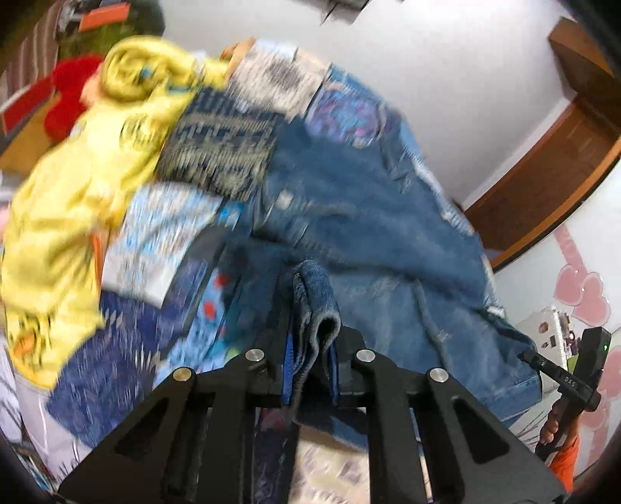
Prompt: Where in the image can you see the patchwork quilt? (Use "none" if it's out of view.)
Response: (162,232)

